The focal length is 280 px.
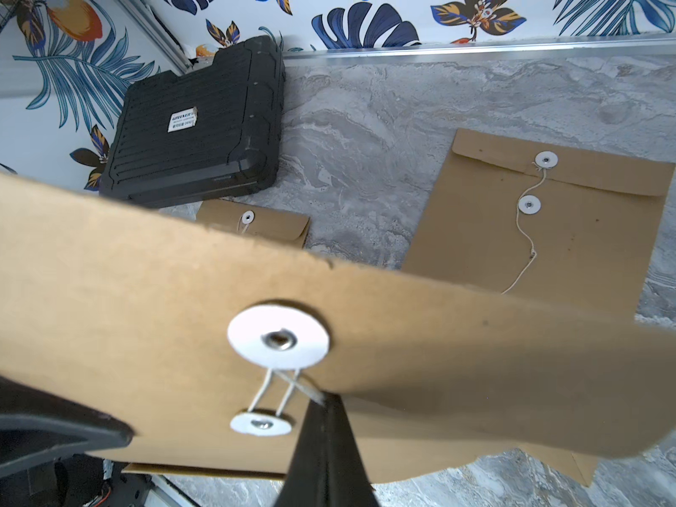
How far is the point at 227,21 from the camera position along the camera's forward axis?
60.3 centimetres

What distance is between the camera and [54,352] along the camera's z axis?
3.46 inches

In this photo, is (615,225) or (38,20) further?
(38,20)

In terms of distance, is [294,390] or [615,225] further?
[615,225]

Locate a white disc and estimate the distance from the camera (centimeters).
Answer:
[278, 336], 7.0 centimeters

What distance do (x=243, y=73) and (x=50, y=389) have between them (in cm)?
53.1

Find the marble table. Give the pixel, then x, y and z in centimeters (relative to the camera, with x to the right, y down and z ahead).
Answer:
(374,110), at (6.1, -23.2, 49.0)

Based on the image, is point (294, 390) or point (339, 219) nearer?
point (294, 390)

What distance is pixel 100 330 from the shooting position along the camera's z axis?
0.073m

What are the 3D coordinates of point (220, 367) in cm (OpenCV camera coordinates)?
(-3.5, 3.2, 8.4)

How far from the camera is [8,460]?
0.125 m

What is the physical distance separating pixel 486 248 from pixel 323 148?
302 millimetres

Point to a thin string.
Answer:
[292,387]

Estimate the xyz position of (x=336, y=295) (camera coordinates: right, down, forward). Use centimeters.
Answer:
(0.0, 0.8, 6.0)

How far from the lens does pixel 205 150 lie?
473 mm

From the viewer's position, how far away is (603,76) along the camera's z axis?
0.394 m

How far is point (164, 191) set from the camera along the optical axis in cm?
50.4

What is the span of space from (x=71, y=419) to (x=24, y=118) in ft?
2.176

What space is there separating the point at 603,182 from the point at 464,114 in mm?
194

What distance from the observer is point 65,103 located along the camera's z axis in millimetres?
541
